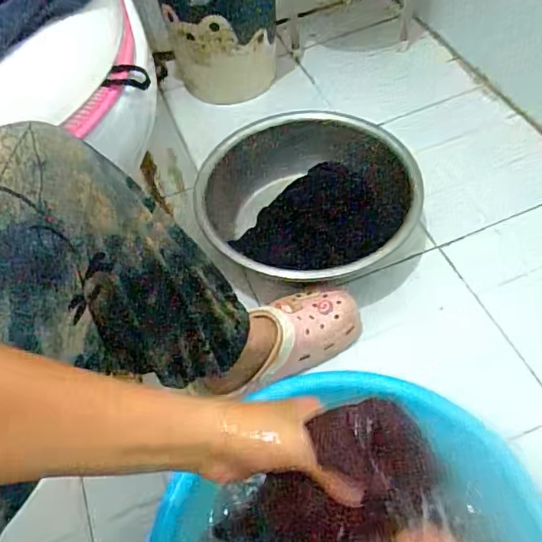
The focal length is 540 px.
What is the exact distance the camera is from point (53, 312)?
0.376 meters

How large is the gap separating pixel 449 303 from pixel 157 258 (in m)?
0.503

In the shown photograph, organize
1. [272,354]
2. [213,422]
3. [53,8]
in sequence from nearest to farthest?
[213,422]
[53,8]
[272,354]

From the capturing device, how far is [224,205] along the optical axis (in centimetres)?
97.2

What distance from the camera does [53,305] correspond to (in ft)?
1.225

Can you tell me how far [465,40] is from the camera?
3.951ft

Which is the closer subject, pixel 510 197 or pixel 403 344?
pixel 403 344

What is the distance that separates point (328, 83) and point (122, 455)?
1.011 meters

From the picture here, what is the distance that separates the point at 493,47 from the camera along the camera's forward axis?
1.218m

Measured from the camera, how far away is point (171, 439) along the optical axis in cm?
32.3

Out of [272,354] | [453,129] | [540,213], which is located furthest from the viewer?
[453,129]

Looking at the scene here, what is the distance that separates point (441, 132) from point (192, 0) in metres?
0.517

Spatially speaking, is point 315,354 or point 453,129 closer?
point 315,354

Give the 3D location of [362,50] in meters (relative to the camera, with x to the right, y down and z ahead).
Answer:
(0.201, -0.485, 1.184)

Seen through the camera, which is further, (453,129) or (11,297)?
(453,129)

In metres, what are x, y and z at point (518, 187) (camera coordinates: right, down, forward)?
(0.424, -0.143, 0.920)

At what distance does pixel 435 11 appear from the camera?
1165mm

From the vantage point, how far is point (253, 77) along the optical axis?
1.059 m

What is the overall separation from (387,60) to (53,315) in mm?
1013

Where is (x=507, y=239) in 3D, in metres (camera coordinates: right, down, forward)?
(0.376, -0.049, 0.857)

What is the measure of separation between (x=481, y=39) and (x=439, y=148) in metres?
0.369

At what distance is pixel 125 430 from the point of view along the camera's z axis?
308 millimetres
